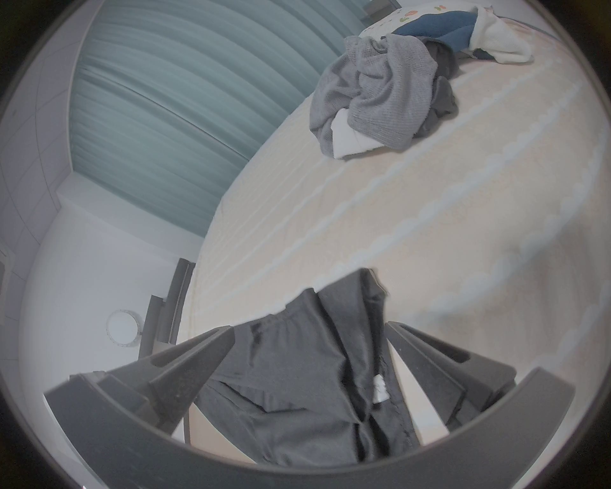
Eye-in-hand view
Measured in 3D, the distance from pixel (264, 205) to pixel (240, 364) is 375 mm.
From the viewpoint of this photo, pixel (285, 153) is 523 mm away.
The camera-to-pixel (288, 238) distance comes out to 280 mm.
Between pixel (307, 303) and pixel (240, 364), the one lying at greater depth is pixel (240, 364).
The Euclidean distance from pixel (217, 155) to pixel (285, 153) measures 1284 mm.
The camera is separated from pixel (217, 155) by 1380 mm.
